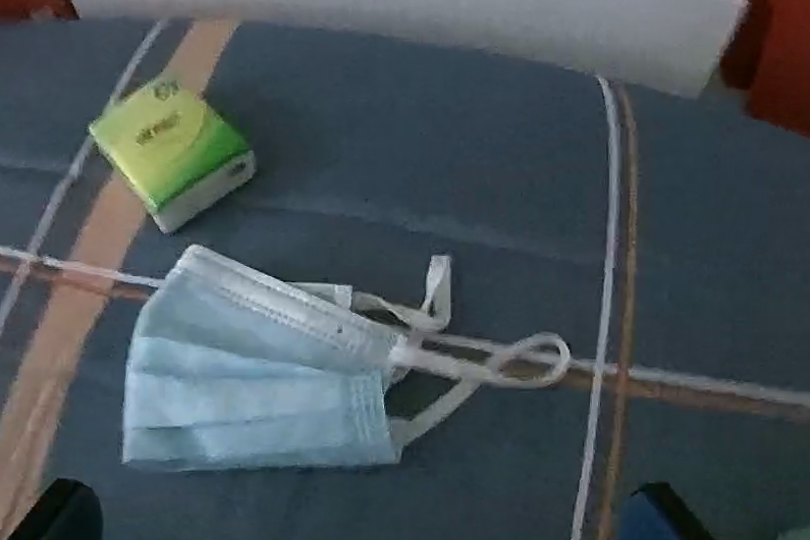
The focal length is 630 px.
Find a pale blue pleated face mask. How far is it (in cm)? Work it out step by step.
Location: (251, 367)
Opposite edges: (128, 355), (563, 374)
Apparent span = √((563 - 128)² + (374 - 355)²) = 435 px
True span ≈ 16.4 cm
Depth = focal length · true span / apparent span = 630 · 16.4 / 435 = 23.8 cm
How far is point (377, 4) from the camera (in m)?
0.304
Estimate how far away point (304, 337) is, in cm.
22.4
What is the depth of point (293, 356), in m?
0.219
